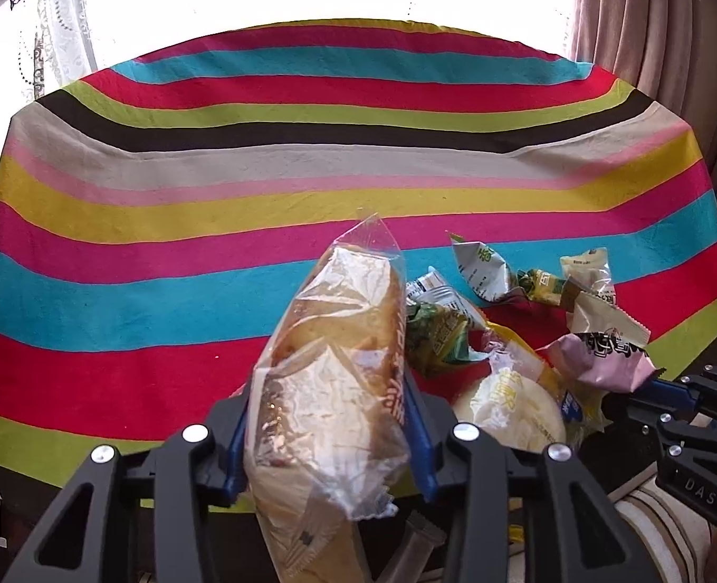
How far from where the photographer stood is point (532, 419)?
0.132 metres

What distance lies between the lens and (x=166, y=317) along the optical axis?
0.695ft

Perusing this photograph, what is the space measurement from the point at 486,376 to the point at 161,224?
294 millimetres

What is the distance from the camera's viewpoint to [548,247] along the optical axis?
0.272 m

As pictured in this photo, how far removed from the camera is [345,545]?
0.361 feet

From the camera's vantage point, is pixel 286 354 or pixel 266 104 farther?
pixel 266 104

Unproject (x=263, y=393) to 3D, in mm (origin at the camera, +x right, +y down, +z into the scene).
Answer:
(-27, 30, 89)

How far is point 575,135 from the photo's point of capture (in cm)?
36.6

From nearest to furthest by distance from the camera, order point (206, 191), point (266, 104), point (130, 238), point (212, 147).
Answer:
point (130, 238) → point (206, 191) → point (212, 147) → point (266, 104)

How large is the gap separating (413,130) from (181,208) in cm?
30.2

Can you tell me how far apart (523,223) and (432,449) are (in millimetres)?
288

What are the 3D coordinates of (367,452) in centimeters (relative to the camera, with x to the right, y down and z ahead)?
(0.3, 4.1, 7.6)

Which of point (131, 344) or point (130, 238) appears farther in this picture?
point (130, 238)

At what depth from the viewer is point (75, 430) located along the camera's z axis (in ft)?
0.480

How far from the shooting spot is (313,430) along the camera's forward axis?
7.8 centimetres

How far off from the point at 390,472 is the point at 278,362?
47mm

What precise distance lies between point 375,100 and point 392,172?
6.27 inches

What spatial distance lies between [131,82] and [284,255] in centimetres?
38.7

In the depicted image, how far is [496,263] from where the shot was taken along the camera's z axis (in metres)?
0.197

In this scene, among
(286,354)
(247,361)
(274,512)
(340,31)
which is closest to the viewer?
(274,512)

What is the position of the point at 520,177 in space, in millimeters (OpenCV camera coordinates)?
(205, -141, 354)

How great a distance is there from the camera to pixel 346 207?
0.965 feet

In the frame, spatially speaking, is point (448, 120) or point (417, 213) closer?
point (417, 213)
